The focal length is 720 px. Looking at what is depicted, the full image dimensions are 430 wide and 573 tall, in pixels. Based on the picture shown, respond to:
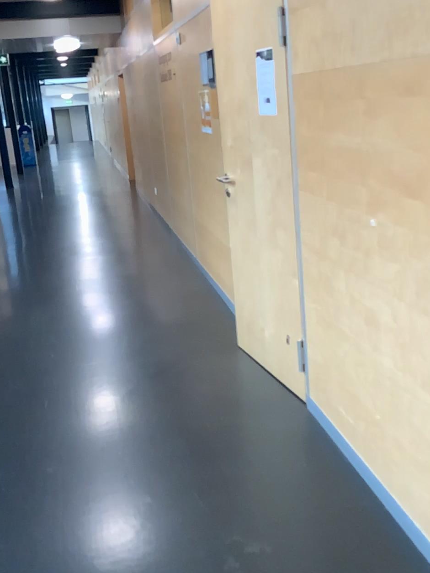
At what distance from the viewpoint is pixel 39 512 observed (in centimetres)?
279

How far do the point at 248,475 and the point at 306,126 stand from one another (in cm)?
145

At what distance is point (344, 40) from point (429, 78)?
2.10 feet

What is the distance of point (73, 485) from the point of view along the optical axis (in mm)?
2963

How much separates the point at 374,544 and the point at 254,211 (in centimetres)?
192

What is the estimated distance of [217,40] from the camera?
3735mm

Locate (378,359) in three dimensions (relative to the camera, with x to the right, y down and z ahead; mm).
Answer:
(574, 255, 2539)

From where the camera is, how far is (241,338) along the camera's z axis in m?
4.33

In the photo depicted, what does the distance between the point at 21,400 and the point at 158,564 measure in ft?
5.58

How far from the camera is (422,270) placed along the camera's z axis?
2092 mm

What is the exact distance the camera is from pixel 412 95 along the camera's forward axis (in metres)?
2.01

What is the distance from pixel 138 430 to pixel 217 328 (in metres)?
1.48

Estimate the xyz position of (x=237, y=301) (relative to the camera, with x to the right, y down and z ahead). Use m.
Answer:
(0.14, 0.08, 4.28)

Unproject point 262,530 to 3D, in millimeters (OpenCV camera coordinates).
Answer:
(164, 852, 2559)

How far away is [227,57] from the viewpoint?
12.1 ft

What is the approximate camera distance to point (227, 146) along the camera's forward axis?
392 centimetres

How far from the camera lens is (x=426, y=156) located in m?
1.98

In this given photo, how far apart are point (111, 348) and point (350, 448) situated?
6.45 feet
